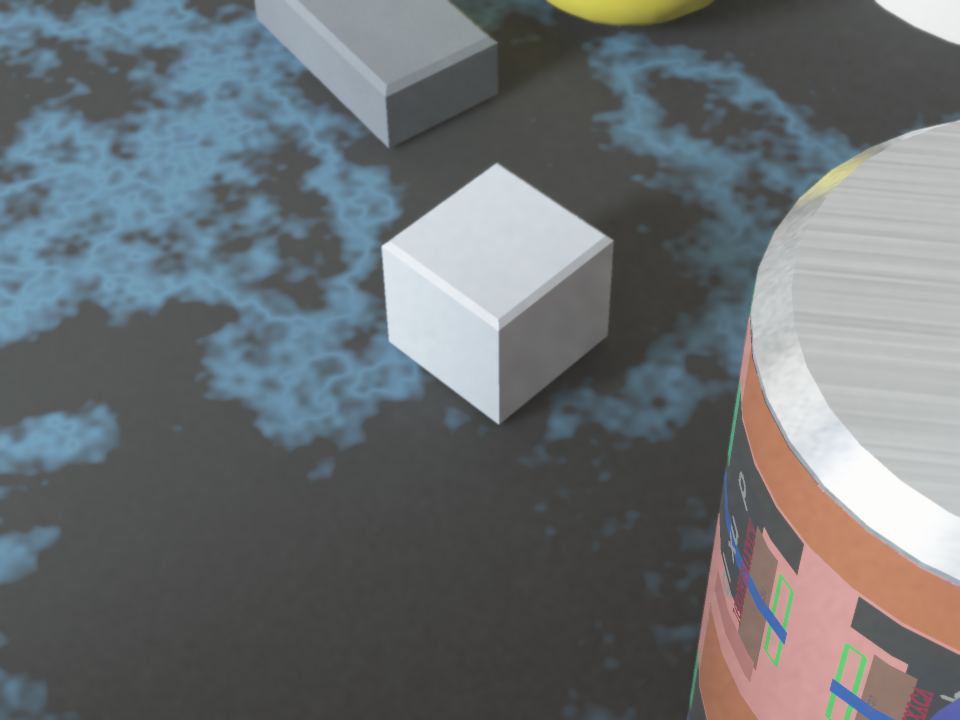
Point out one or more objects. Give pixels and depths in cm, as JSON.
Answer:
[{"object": "block", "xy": [498, 291], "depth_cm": 31.1}]

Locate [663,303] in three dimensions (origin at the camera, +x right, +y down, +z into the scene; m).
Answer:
(0.035, -0.011, 0.347)

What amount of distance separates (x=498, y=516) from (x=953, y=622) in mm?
137

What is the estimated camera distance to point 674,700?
0.956 ft

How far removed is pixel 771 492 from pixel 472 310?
11.6 cm

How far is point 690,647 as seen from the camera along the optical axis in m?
0.30

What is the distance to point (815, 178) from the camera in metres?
0.37

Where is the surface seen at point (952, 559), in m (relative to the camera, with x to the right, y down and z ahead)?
(0.047, 0.020, 0.180)

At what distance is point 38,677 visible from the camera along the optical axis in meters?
0.29

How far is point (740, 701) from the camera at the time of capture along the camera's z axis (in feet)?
0.77

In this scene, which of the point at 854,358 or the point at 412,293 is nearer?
the point at 854,358

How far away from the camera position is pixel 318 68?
385 millimetres

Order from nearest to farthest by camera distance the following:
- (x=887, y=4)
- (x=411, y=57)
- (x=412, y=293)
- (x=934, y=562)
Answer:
(x=934, y=562)
(x=412, y=293)
(x=411, y=57)
(x=887, y=4)

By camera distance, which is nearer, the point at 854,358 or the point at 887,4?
the point at 854,358

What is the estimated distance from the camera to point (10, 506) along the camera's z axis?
318mm

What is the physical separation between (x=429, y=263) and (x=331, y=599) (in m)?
0.06

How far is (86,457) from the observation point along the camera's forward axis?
324 millimetres

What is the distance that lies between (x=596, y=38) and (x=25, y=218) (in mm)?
129
